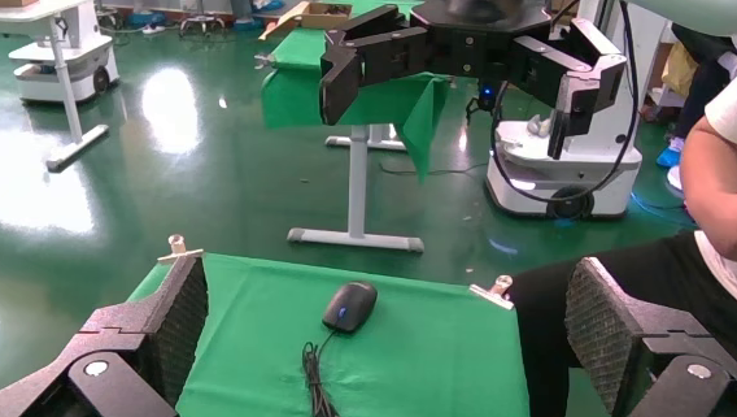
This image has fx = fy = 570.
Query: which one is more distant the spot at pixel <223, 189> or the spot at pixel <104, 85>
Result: spot at pixel <104, 85>
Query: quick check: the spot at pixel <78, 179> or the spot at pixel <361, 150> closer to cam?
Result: spot at pixel <361, 150>
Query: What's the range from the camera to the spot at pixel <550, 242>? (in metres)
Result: 2.06
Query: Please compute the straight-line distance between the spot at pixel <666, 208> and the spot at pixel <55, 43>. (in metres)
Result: 2.59
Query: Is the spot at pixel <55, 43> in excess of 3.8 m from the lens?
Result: No
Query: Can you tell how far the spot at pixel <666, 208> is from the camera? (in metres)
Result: 2.31
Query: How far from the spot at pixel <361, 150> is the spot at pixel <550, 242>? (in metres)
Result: 0.81
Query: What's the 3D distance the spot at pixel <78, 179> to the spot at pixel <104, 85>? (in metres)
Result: 1.12
